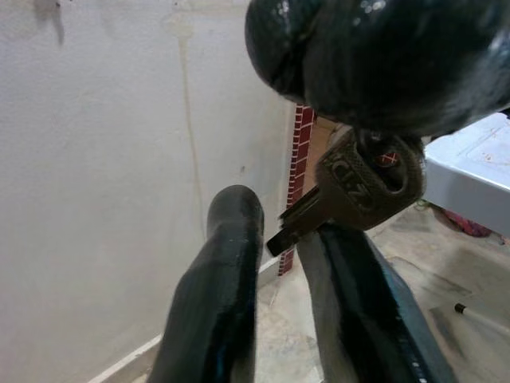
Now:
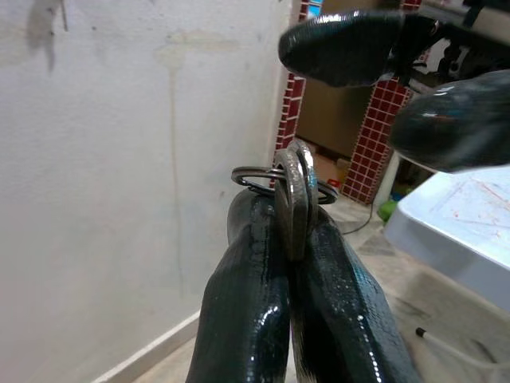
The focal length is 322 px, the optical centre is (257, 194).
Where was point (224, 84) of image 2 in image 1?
[237, 53]
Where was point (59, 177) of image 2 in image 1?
[79, 152]
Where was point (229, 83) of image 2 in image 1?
[242, 52]
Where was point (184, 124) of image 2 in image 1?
[198, 97]
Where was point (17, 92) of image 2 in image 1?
[31, 67]
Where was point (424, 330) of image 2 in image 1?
[464, 306]
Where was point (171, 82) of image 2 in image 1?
[182, 52]
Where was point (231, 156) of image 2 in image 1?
[250, 130]
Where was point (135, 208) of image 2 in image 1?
[156, 184]
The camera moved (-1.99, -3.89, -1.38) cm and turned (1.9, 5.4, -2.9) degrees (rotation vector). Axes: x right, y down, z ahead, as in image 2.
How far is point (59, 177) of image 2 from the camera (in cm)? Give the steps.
Same point in image 1: (79, 152)
Lens distortion: small
Without the rotation = (79, 152) rotated by (-1.9, -5.4, 2.9) degrees = (40, 150)
Disparity in y = 150 - 177 = -27 px
Pixels from centre = 150 - 194 = -44 px
Depth = (focal length · move down - pixels from centre · move ahead) / disparity = (322 · (-3.89) - (-44) · (-1.38)) / (-27) = (-1252.58 - 60.72) / (-27) = -1313.3 / (-27) = 48.6 cm
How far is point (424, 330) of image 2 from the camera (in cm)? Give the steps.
Same point in image 1: (464, 306)
Lens distortion: small
Without the rotation = (464, 306) rotated by (-1.9, -5.4, 2.9) degrees = (420, 321)
Disparity in y = 321 - 330 = -9 px, too small to triangulate
Depth by eye ≈ 113.0 cm
